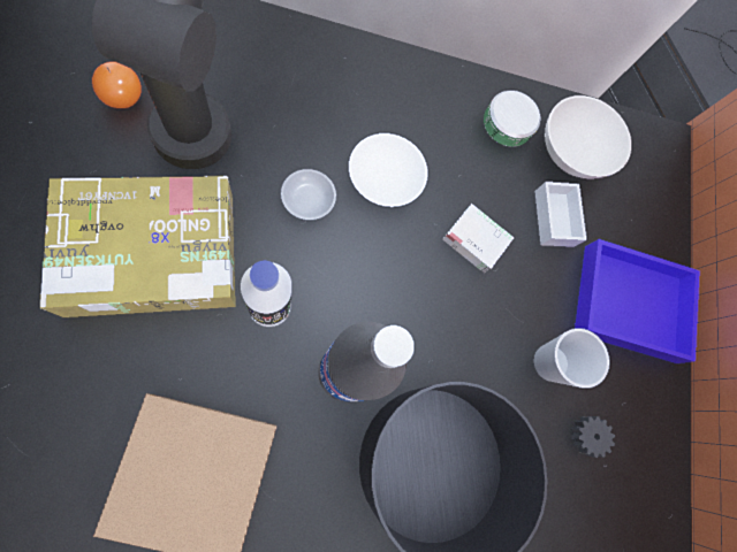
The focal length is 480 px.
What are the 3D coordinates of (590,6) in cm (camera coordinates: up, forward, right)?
(56.1, 99.8, 46.1)

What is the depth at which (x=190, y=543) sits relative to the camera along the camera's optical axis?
54.1 centimetres

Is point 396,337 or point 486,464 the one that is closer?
point 396,337

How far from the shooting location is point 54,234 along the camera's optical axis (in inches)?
22.45

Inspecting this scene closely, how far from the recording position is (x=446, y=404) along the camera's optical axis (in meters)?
0.653

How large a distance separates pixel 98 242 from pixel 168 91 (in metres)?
0.197

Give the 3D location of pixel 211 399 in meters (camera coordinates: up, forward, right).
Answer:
(-0.157, 0.610, -0.200)

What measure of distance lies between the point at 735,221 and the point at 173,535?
87.2 cm

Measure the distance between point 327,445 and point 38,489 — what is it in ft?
1.102

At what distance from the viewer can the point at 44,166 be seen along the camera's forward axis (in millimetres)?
651

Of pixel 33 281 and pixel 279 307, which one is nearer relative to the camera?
pixel 279 307

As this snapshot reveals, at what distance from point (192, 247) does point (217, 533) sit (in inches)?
13.17

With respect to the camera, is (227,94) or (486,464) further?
(227,94)

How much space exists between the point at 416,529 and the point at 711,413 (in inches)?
17.74

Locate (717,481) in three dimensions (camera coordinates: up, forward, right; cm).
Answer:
(-27.7, 64.7, 47.1)

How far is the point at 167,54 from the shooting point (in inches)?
18.76

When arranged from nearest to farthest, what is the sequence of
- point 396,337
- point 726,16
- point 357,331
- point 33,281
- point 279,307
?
point 396,337 → point 357,331 → point 279,307 → point 33,281 → point 726,16

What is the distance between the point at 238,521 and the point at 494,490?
32.6 centimetres

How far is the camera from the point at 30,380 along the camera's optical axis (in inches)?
22.91

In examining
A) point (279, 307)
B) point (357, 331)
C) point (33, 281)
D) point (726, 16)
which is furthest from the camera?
point (726, 16)

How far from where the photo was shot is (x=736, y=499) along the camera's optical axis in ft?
2.019

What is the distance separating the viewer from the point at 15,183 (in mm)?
639

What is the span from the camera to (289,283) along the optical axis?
1.783 feet
